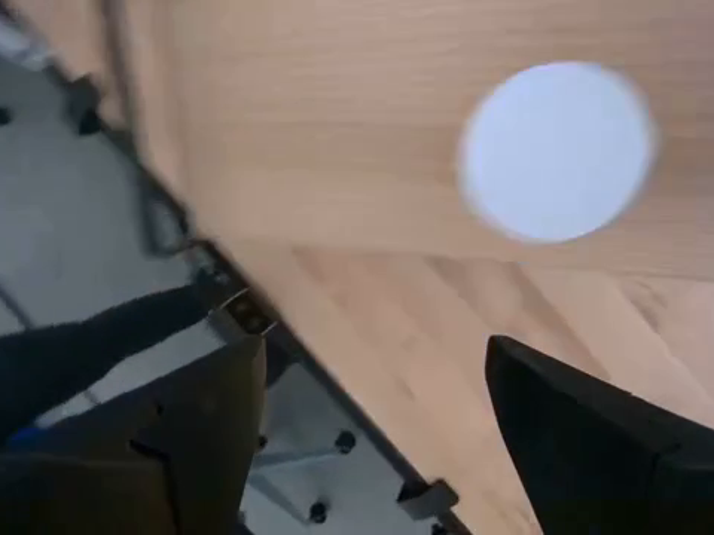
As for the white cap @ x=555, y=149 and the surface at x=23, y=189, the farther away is the surface at x=23, y=189.
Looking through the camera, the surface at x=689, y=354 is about 33.0 centimeters away.
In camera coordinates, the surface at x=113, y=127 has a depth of 44.6 centimeters.
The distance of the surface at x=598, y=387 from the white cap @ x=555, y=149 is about 6.4 centimeters.
